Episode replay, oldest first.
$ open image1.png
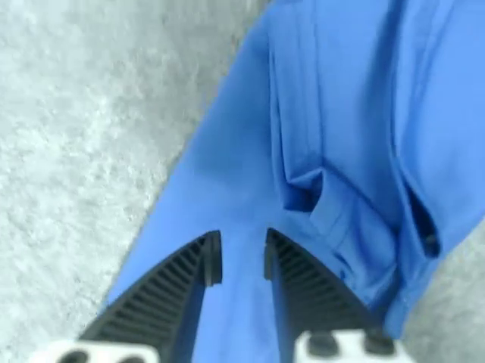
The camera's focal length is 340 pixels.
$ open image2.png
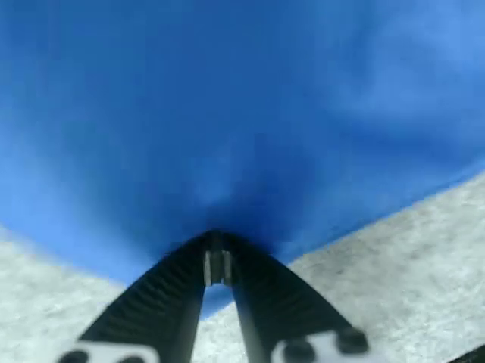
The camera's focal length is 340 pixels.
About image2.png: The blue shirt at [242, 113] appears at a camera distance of 12.0 centimeters.
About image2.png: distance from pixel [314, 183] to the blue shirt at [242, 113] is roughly 4.2 centimeters
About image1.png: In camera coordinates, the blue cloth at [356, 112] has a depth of 15.3 centimeters.
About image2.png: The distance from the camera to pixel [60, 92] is 10.9 centimeters.
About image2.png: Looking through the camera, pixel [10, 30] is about 9.9 centimeters away.
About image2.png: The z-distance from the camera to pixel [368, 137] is 12.9 centimeters.
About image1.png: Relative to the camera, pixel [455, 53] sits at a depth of 14.5 centimeters.
